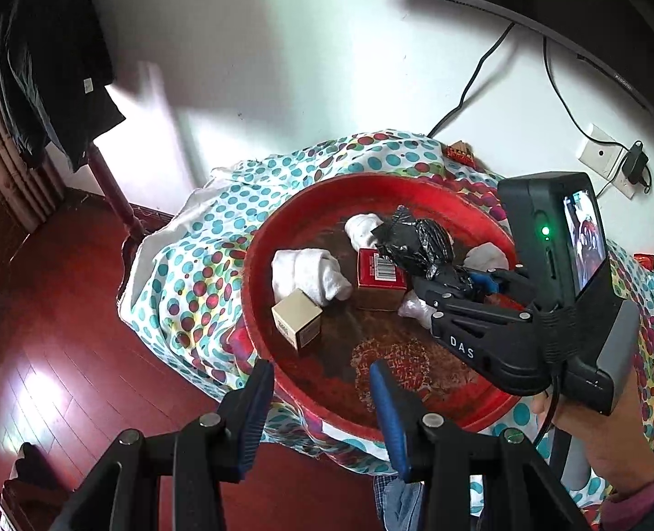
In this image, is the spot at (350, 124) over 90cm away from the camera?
No
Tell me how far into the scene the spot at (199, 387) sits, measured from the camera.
That's 57.6cm.
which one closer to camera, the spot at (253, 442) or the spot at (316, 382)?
The spot at (253, 442) is nearer.
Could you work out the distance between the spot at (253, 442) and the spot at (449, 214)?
About 37.1cm, straight-line.
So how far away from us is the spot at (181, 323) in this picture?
The camera is 39.6cm from the spot at (181, 323).
